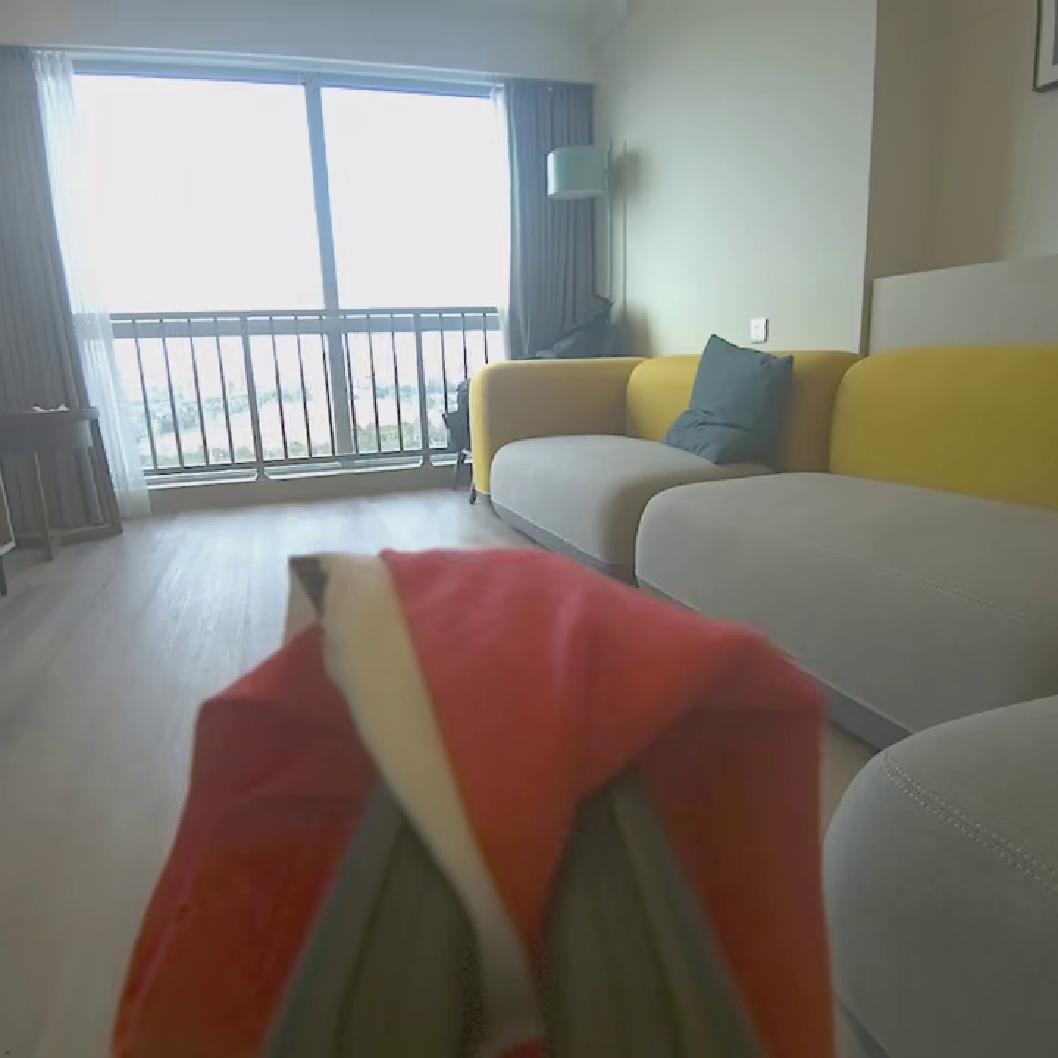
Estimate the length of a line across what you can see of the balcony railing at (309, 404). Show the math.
True span ~ 75.4 cm
Edge pixels: (308, 311), (311, 470)
Span in the image = sqrt((311 - 308)**2 + (470 - 311)**2) = 159 px
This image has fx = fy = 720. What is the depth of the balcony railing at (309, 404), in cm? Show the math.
Distance from the camera = focal length * true span / span in the image = 720 * 75.4 / 159 = 341.4 cm
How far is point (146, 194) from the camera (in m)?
3.10
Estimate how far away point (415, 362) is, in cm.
359.2
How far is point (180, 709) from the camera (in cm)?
142.2
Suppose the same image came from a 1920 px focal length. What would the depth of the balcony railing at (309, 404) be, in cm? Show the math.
Distance from the camera = focal length * true span / span in the image = 1920 * 75.4 / 159 = 910.5 cm
